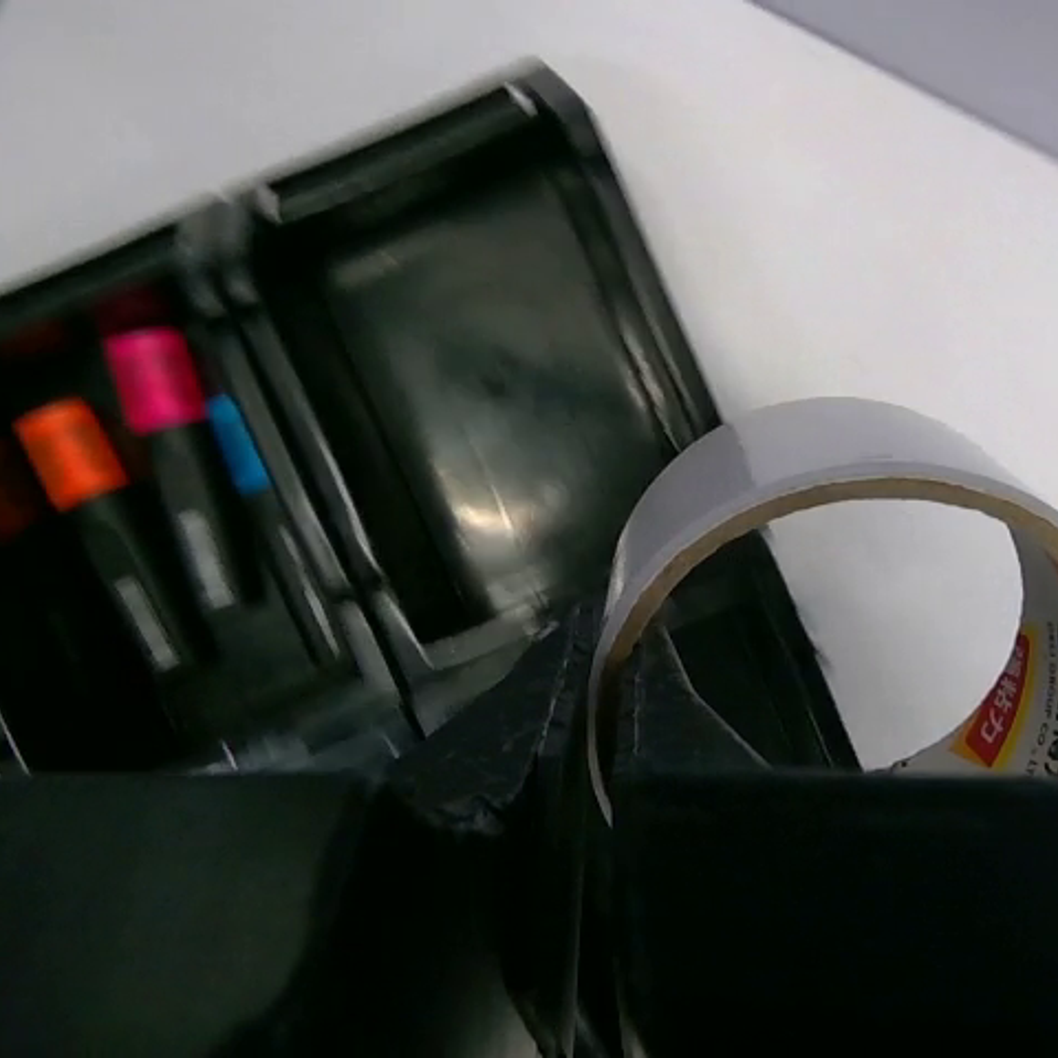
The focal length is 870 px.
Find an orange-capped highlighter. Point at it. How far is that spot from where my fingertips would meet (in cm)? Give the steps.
Where the fingertips would meet: at (610, 634), depth ~ 14.9 cm
Orange-capped highlighter: at (80, 472), depth ~ 30.6 cm
Ahead = object depth - fingertip depth = 30.6 - 14.9 = 15.7 cm
Right of the fingertips ~ -19.6 cm
Down from the fingertips ~ -4.0 cm
Straight-line distance = sqrt(ahead**2 + right**2 + down**2) = sqrt(15.7**2 + (-19.6)**2 + (-4.0)**2) = 25.4 cm
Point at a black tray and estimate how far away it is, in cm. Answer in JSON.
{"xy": [433, 314], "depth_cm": 32.9}
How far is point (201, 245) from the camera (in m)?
0.265
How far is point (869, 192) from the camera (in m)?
0.339
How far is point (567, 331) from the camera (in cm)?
33.2
